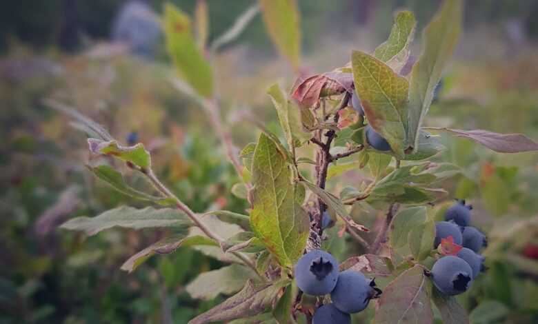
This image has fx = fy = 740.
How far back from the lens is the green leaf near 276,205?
6.1 in

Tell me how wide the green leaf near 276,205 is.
0.4 in

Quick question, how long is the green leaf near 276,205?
1.1 in

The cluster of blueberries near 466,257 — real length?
0.8 in

